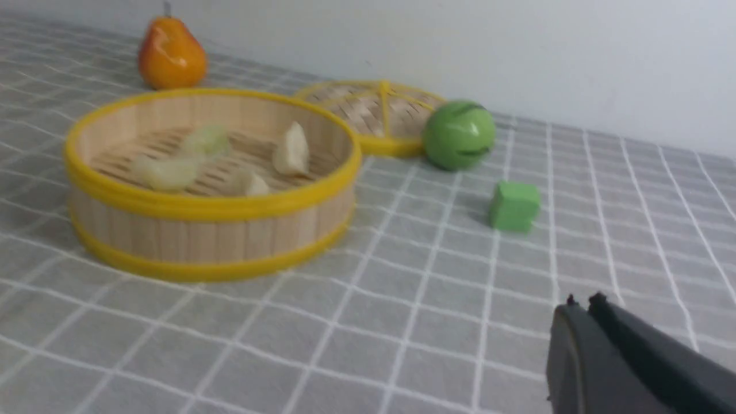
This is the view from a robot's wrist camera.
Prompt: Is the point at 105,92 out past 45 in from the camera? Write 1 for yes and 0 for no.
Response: 0

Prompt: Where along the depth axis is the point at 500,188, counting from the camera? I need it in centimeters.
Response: 46.6 cm

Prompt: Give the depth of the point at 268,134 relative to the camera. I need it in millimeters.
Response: 515 mm

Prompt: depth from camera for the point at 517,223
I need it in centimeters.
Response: 46.6 cm

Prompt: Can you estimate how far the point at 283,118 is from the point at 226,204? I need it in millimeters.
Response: 200 mm

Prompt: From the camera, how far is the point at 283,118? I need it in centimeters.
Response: 51.0 cm

